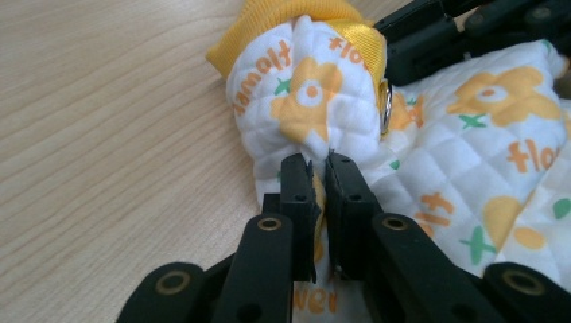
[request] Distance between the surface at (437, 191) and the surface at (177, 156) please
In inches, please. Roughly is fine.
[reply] roughly 4 in
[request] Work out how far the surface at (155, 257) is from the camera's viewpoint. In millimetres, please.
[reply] roughly 116 mm
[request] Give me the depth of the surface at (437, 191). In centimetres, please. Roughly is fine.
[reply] roughly 8 cm
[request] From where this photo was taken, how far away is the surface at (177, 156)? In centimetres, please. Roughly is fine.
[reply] roughly 14 cm
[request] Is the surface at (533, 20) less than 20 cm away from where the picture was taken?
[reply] yes
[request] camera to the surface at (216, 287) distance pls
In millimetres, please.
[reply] roughly 64 mm
